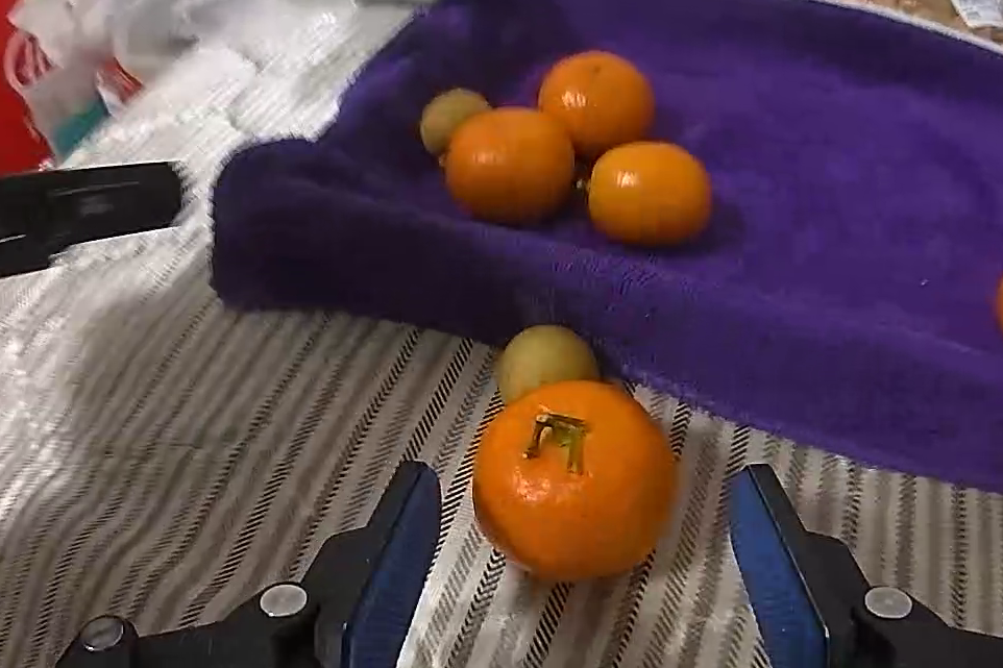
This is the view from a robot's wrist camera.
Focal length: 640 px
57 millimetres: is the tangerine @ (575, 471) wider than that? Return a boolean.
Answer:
false
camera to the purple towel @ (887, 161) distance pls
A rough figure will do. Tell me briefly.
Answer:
The scene depth at the purple towel @ (887, 161) is 228 millimetres.
